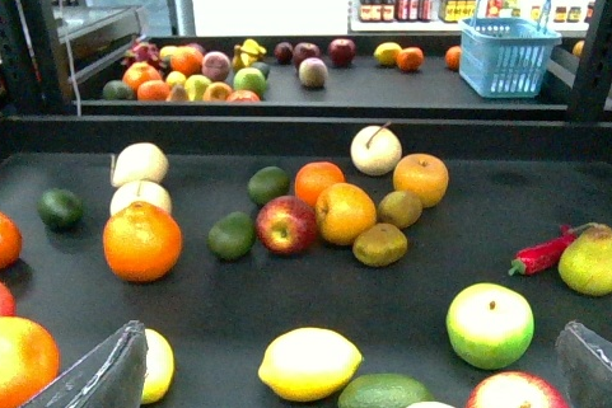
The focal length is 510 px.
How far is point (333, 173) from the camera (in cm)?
81.3
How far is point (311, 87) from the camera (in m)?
1.459
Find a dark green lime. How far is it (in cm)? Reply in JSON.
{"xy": [382, 404], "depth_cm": 44.0}
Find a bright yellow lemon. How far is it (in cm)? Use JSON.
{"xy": [309, 365], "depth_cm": 48.6}
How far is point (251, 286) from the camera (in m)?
0.680
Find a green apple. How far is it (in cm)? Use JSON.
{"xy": [490, 324], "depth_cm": 50.6}
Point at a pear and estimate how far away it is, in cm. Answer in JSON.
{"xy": [592, 262], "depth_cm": 61.8}
